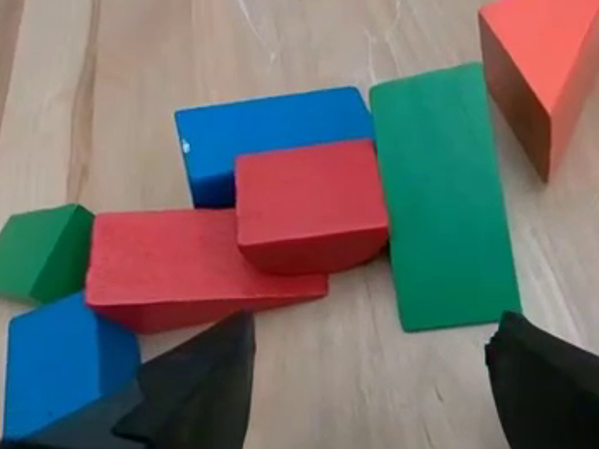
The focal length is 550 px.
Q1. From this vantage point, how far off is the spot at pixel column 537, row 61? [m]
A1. 0.129 meters.

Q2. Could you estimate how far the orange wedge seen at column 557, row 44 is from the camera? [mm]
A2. 129 millimeters.

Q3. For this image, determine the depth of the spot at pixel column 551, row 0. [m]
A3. 0.135 meters.

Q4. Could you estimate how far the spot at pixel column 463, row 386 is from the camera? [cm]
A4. 12.8 centimeters.

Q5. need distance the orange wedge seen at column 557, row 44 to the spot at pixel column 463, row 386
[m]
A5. 0.086 meters.

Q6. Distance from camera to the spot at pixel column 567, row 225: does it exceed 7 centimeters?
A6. Yes.

